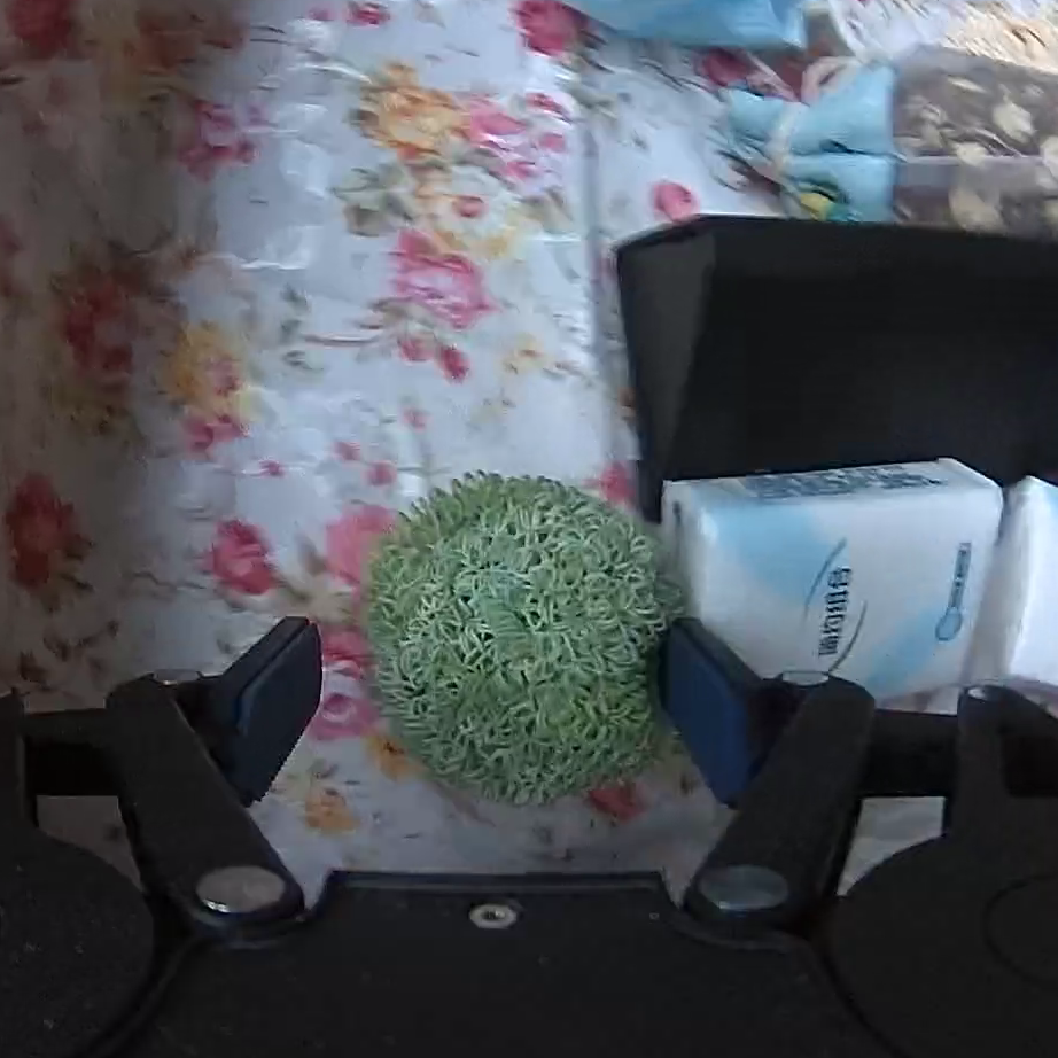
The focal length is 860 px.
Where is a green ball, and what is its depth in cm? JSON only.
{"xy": [519, 637], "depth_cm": 13.8}
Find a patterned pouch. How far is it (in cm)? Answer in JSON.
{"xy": [983, 155], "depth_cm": 16.0}
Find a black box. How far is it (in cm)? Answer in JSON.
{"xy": [926, 344], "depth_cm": 15.9}
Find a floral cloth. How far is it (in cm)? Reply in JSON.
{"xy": [54, 172], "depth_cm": 15.9}
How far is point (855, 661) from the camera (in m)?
0.166
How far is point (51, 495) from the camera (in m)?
0.167
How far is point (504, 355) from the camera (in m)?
0.199
